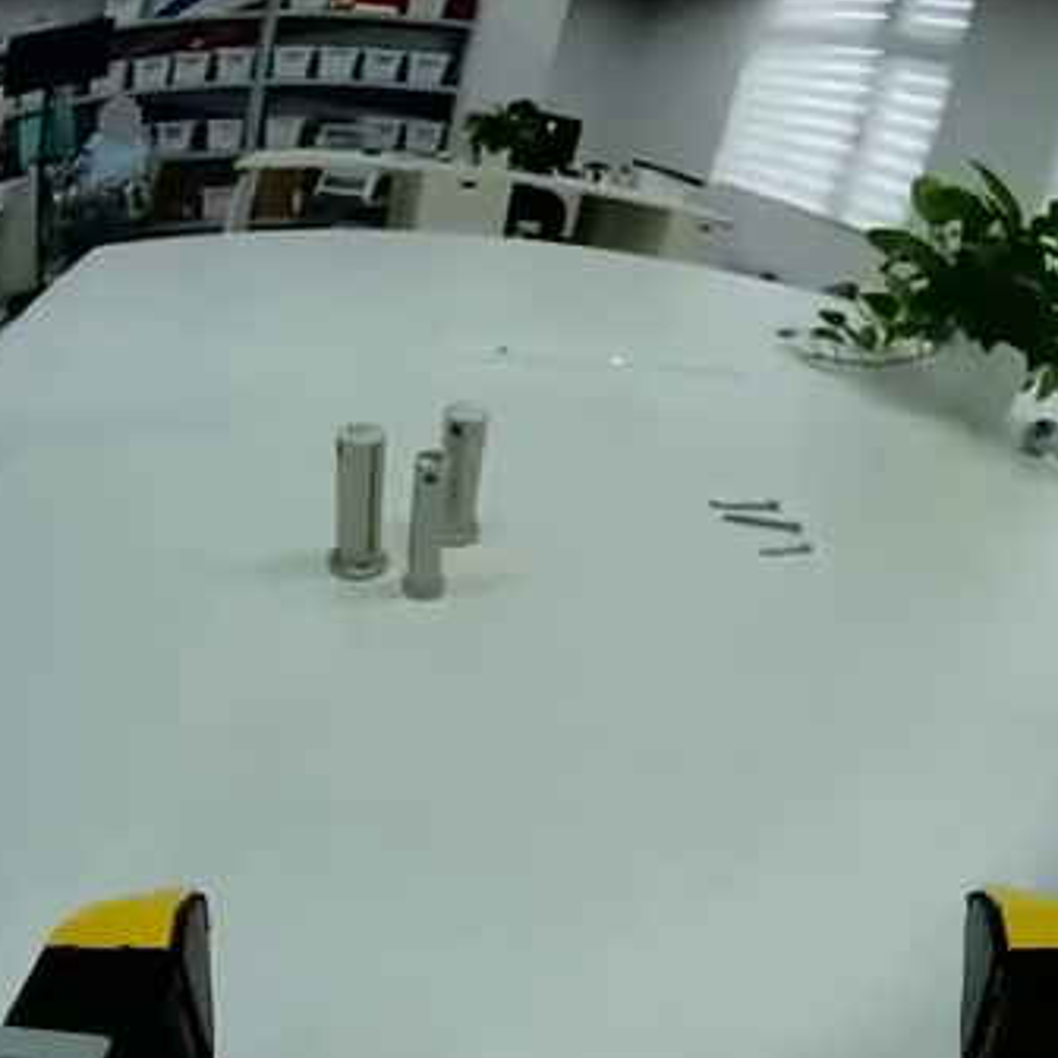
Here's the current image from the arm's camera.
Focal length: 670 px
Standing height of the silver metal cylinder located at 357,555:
6.4cm
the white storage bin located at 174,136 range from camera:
306.7cm
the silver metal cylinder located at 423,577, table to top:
6.1cm
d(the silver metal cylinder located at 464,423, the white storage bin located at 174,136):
504.4cm
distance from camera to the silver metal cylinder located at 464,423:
27.3cm
